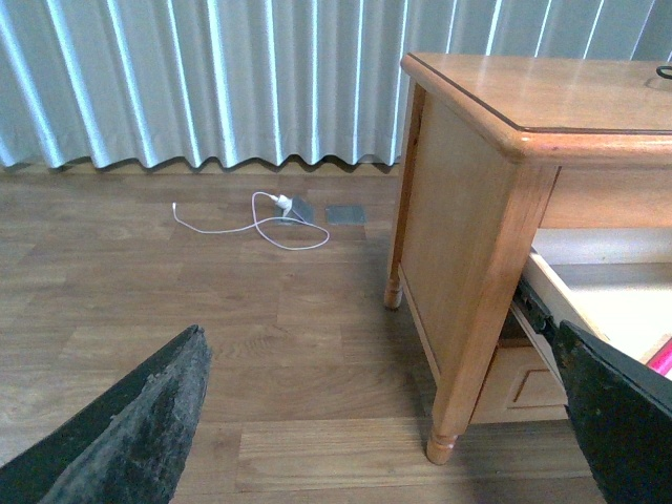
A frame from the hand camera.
[request] Need depth of the table leg @ (471,335) from the camera.
A. 0.459 m B. 0.874 m
[reply] A.
[request] Give the depth of the spot at pixel (581,141) relative to the camera.
A. 0.324 m B. 0.180 m
[reply] A.
[request] Depth to the spot at pixel (53,56), please.
A. 1.316 m B. 0.688 m
[reply] A.
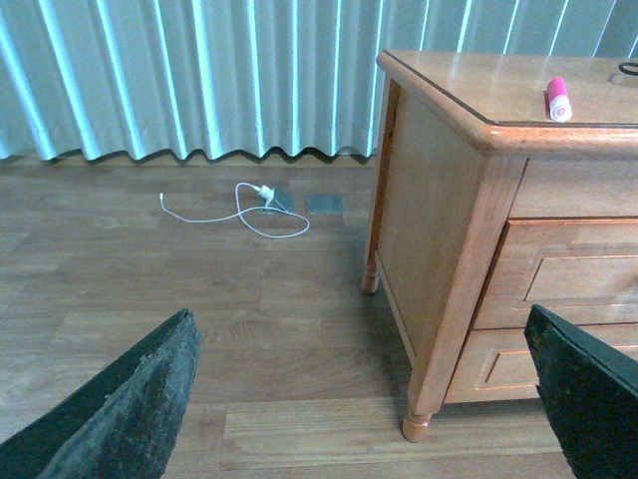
[request] Need depth of the spot at pixel (477,424) from the camera.
A. 0.658 m B. 1.306 m
[reply] A.
[request] Give the depth of the spot at pixel (554,427) relative to the camera.
A. 0.184 m B. 0.089 m
[reply] B.
[request] Depth to the spot at pixel (406,195), please.
A. 0.379 m B. 0.612 m
[reply] B.
